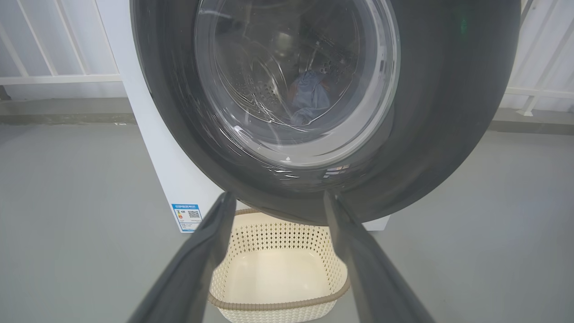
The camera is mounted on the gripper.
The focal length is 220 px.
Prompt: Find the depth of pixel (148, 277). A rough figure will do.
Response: The depth is 510 mm.

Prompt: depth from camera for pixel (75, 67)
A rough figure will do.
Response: The depth is 952 mm.

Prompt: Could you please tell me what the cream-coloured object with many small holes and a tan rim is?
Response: A plastic basket

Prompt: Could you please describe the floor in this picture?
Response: The floor is plain, smooth and grey.

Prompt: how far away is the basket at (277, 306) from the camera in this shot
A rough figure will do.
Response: The basket at (277, 306) sits about 346 mm away.

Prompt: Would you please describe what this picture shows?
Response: A gripper's two dark fingers point towards a cream basket on a grey floor, in front of a white front-loading washing machine with a large round door.

